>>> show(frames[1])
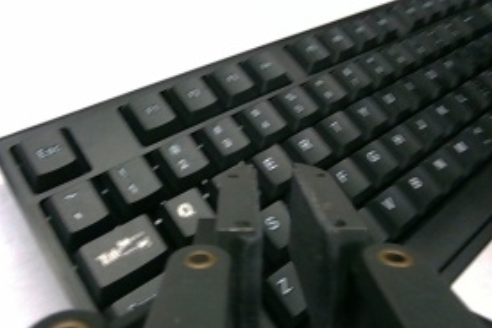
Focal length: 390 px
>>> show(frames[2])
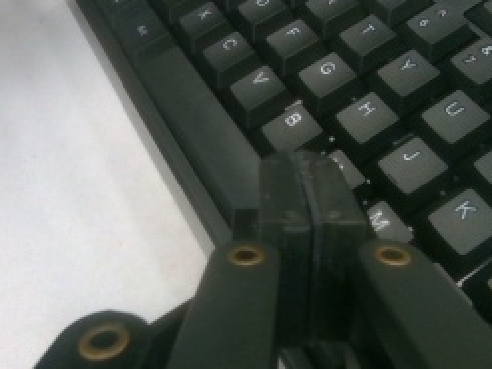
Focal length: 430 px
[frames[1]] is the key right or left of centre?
left
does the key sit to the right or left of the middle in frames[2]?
right
